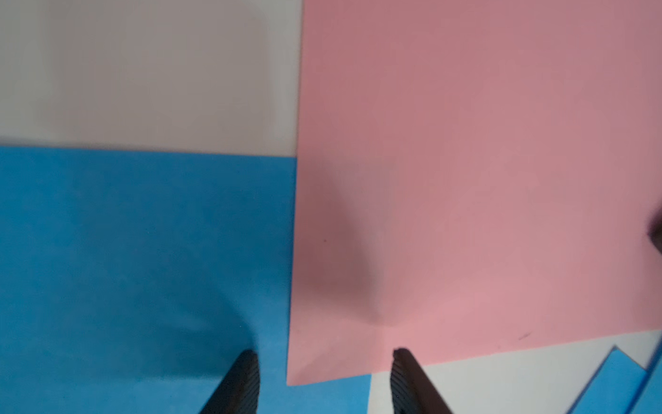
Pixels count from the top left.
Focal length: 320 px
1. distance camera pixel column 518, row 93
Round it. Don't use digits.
Nine centimetres
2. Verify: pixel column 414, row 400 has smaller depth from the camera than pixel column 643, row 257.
Yes
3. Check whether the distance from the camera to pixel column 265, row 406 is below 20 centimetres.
Yes
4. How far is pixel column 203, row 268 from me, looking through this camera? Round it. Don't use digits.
Nine centimetres
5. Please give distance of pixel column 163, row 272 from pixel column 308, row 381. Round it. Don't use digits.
Six centimetres
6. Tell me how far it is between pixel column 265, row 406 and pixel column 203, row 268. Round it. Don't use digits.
Five centimetres
